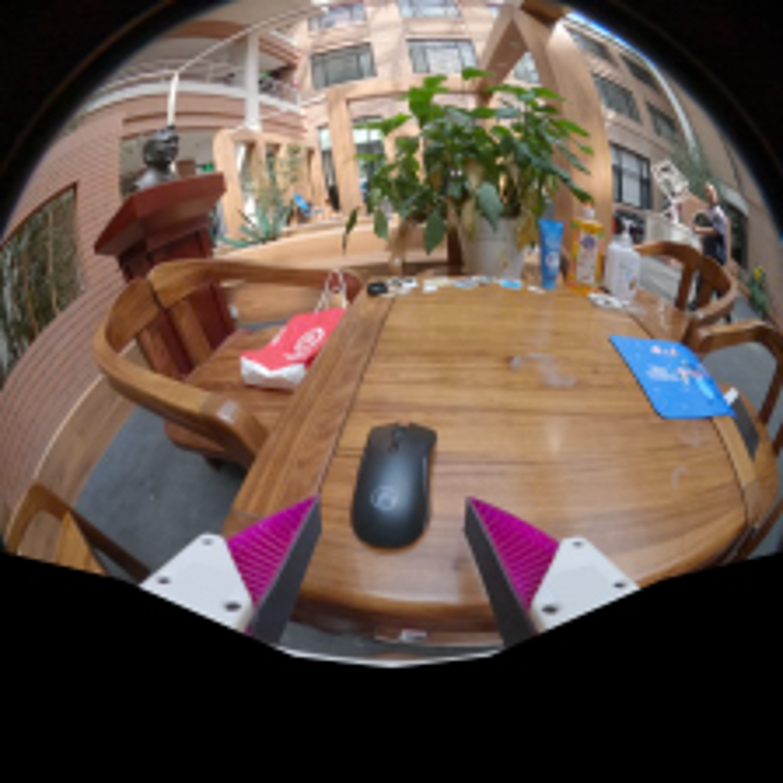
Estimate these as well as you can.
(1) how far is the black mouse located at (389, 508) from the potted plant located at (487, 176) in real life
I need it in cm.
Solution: 104.7 cm
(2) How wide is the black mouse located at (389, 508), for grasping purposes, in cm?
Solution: Best guess: 5.3 cm.
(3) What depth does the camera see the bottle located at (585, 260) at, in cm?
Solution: About 52.6 cm from the camera.
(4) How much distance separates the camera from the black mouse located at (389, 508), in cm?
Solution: Looks like 20.9 cm.
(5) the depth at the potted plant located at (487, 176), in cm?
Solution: I'd estimate 79.9 cm.
